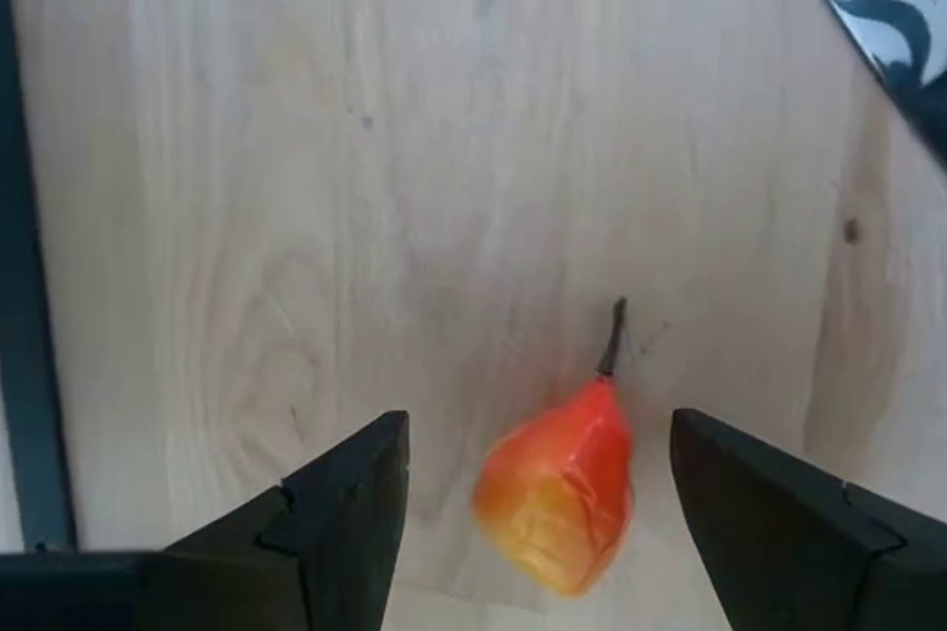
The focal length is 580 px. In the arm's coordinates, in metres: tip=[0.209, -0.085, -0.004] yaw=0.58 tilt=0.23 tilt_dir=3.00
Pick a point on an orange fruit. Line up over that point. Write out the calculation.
Orange fruit: at (558, 484)
Going straight down, the gripper lands at: (537, 429)
Gap right in the image ≈ 0.005 m
Gap up in the image ≈ -0.001 m
Image right, in the arm's axes = (cos(yaw), sin(yaw)) = (cos(0.58), sin(0.58)) = (0.836, 0.548)
Image up, in the arm's axes = (-sin(yaw), cos(yaw)) = (-0.548, 0.836)
Move = gap right · image right + gap up · image up = 0.005 · (0.836, 0.548) + (-0.001) · (-0.548, 0.836) = (0.005, 0.002) m
Target = tip + move = (0.209, -0.085) + (0.005, 0.002) = (0.214, -0.083) m
Length of the move = √(0.005² + 0.002²) = 0.005 m
Lined up before the move (within 0.02 m)? 0.005 < 0.02, so yes
